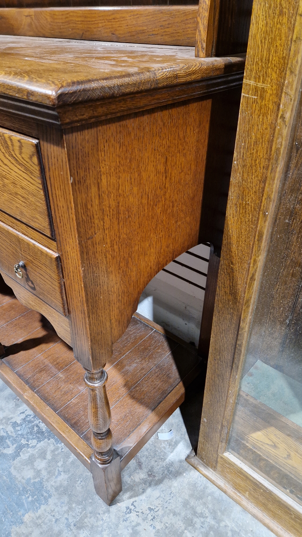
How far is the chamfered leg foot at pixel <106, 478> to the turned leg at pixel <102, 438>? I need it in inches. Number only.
5.2
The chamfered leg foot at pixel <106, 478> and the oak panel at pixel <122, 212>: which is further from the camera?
chamfered leg foot
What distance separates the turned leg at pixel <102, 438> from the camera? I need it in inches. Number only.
37.0
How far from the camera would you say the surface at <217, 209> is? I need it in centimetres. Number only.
90.8
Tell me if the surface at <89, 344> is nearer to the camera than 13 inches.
no
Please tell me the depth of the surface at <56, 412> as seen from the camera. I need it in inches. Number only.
44.9
